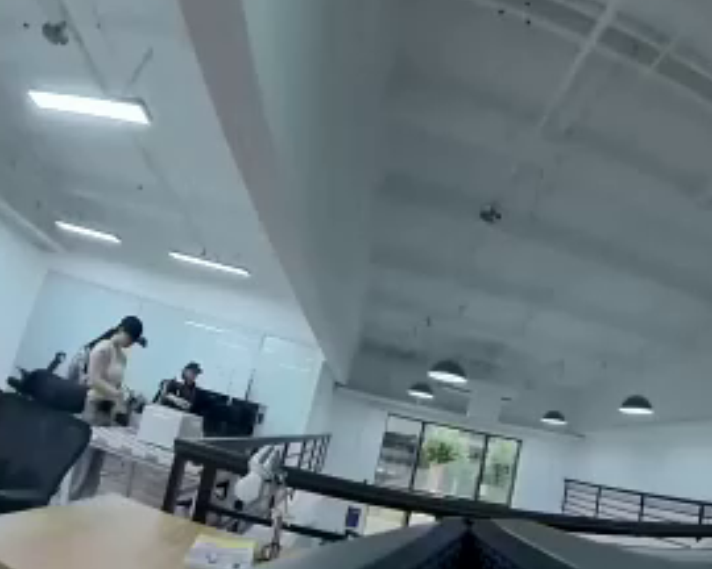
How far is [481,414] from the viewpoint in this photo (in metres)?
5.612

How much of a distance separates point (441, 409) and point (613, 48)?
18.164 feet

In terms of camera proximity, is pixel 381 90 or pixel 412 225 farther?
pixel 412 225

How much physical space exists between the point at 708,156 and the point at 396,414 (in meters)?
5.422

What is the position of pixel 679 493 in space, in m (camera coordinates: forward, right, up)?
(4.303, 4.878, -3.285)

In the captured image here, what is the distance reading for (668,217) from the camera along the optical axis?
2.947 meters

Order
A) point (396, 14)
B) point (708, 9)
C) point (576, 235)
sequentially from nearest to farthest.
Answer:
point (708, 9), point (396, 14), point (576, 235)

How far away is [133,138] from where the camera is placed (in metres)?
4.419

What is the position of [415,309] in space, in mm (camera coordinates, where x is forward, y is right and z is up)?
(6390, 941, -398)

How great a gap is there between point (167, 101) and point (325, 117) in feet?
8.483

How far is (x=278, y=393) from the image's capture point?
5814 mm

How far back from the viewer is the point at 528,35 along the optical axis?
6.966 feet

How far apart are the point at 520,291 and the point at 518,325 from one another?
941 millimetres

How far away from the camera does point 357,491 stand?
1.555 m

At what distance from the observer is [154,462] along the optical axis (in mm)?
2365

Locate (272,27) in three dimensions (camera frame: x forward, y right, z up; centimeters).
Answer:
(117.2, -28.6, 78.8)

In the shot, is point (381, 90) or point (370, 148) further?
point (370, 148)

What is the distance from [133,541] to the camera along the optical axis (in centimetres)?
101.4

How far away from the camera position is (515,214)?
382.4 centimetres

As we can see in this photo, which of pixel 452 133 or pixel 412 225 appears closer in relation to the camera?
pixel 452 133

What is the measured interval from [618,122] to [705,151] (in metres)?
0.747

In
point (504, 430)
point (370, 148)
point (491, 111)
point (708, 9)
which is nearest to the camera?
point (708, 9)

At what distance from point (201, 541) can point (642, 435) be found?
6843 millimetres
